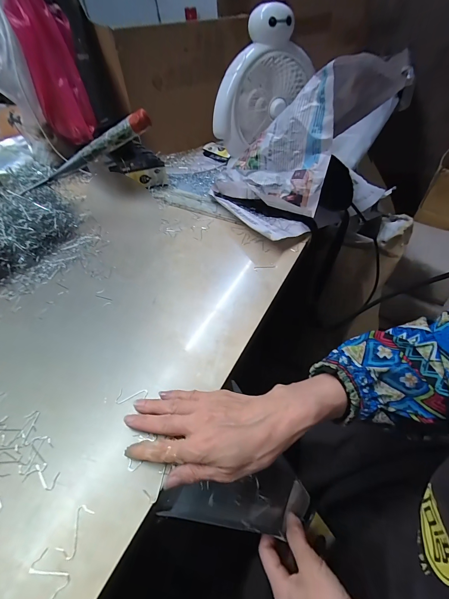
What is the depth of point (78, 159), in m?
0.46
